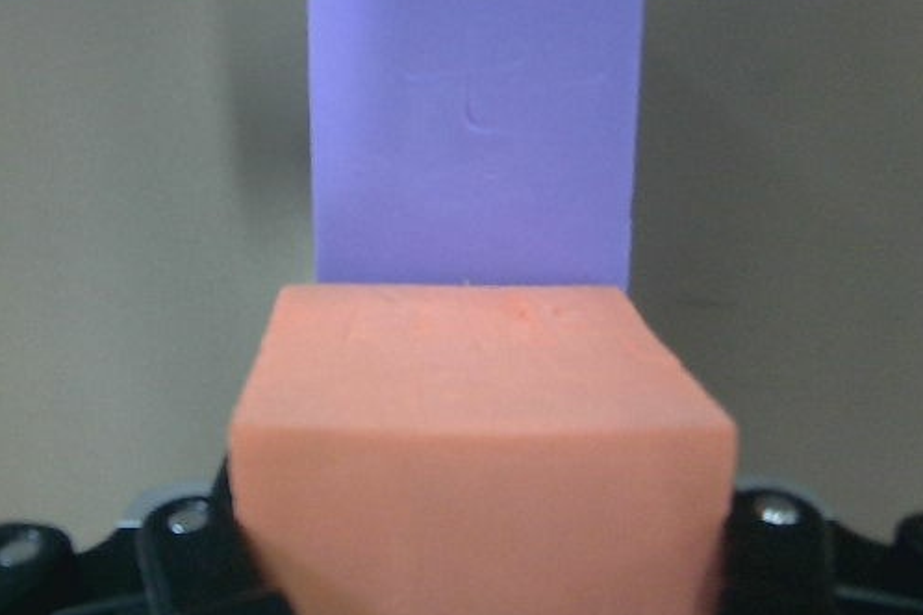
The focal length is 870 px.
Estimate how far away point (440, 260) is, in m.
0.159
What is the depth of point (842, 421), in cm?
22.9
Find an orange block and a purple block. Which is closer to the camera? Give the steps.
Orange block: at (484, 475), depth ~ 10.7 cm
Purple block: at (477, 95), depth ~ 14.8 cm
Compare the depths: 10.7 < 14.8
Answer: orange block
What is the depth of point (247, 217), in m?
0.228
